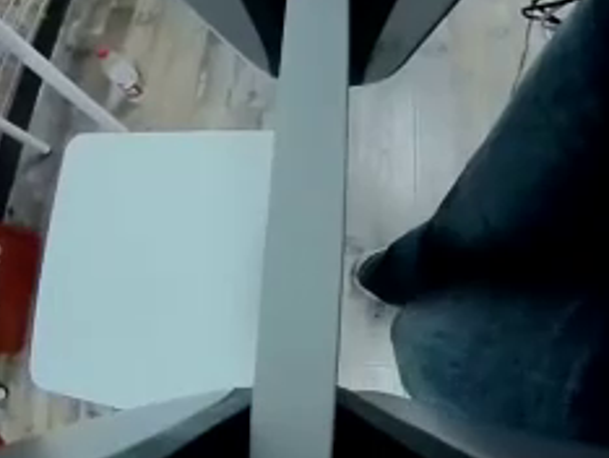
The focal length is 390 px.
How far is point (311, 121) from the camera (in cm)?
9.8
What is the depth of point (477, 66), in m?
0.972
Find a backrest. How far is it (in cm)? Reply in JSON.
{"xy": [297, 123], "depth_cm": 9.8}
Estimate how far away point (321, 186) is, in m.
0.094
